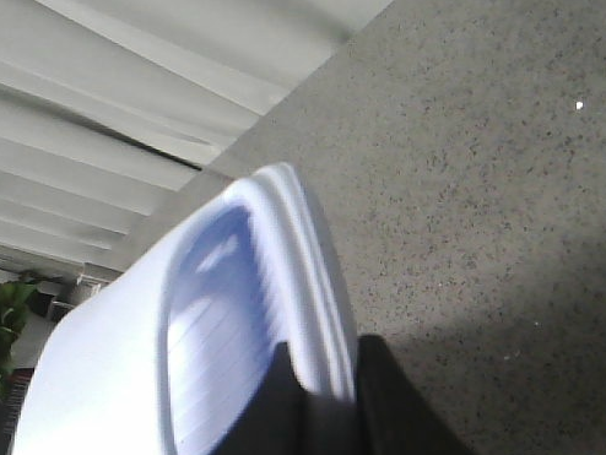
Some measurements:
- Nearer to camera: the point at x=209, y=155, or the point at x=470, y=117?
- the point at x=470, y=117
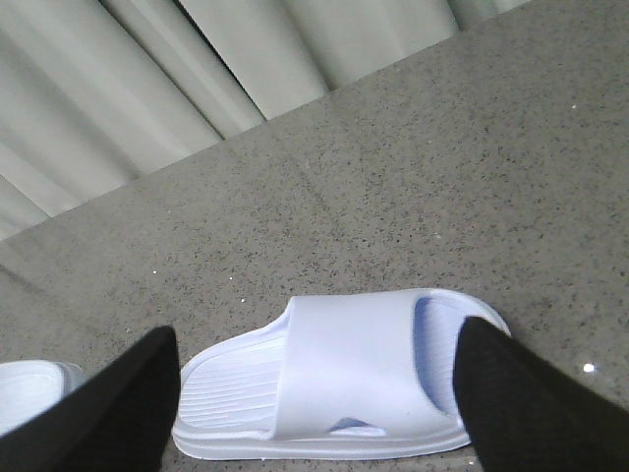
- Nearer to camera: the point at x=562, y=115, or the point at x=226, y=37?
- the point at x=562, y=115
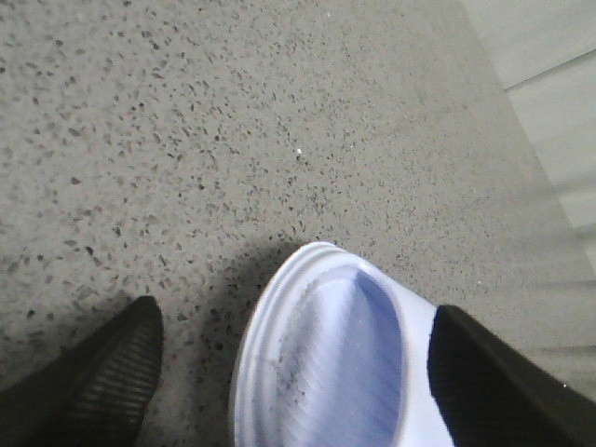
- Nearer to camera: the point at x=301, y=52, or the point at x=375, y=93?
- the point at x=301, y=52
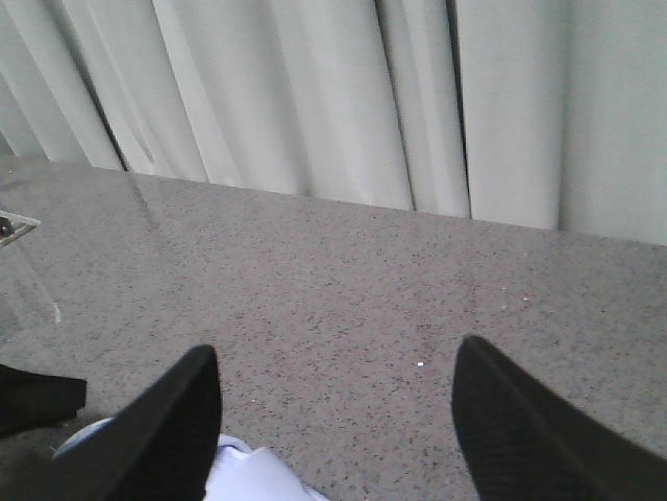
- Nearer to camera: the point at x=328, y=354, or the point at x=133, y=272?
- the point at x=328, y=354
